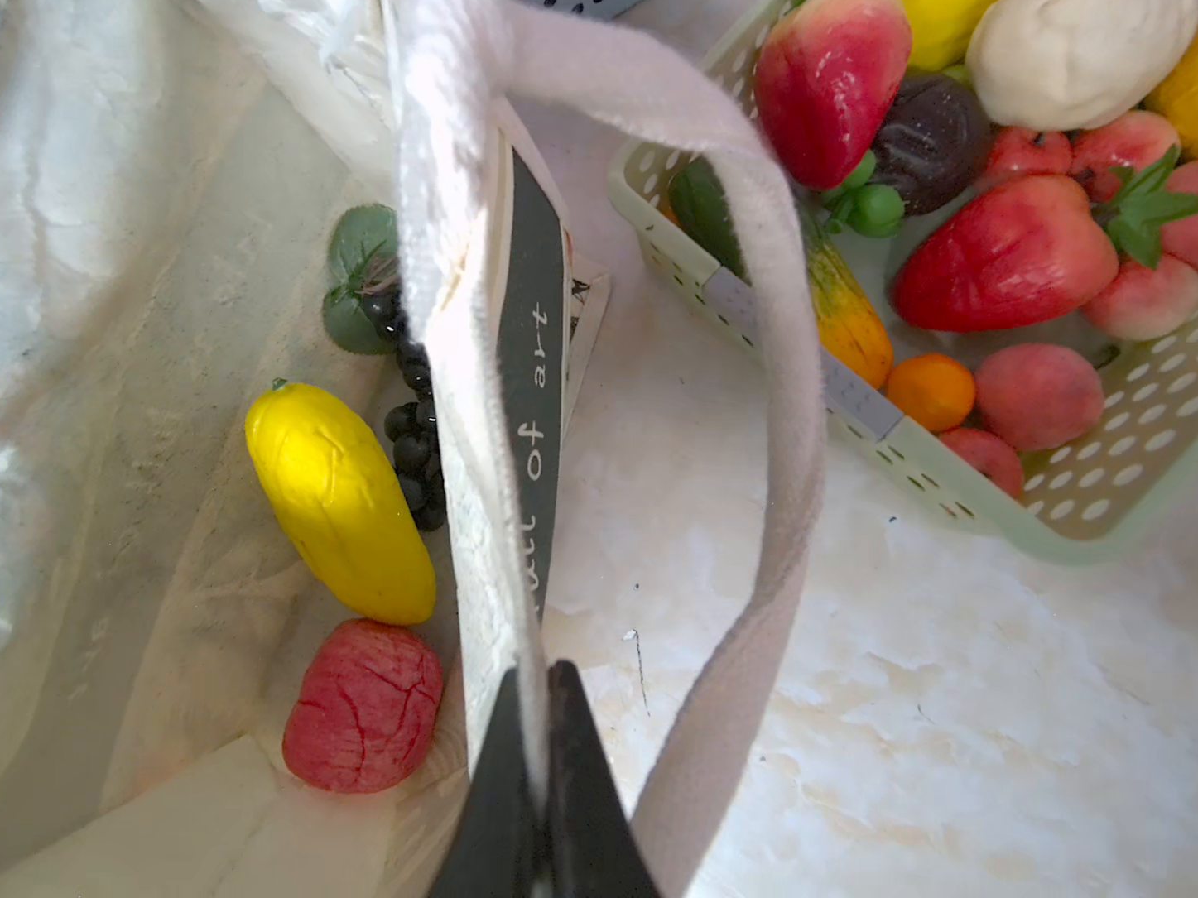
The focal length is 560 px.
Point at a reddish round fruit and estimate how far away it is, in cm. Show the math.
Position in the image: (367, 704)
Opposite edges: (301, 686), (433, 735)
Span in pixels = sqrt((433 - 301)^2 + (735 - 686)^2) = 141 px
True span: about 6.1 cm
Distance = focal length * true span / span in pixels = 560 * 6.1 / 141 = 24.2 cm
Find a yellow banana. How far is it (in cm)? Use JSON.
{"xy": [340, 503], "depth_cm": 22.3}
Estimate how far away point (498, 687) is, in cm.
8.2
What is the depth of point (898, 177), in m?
0.242
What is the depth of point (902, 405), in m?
0.242
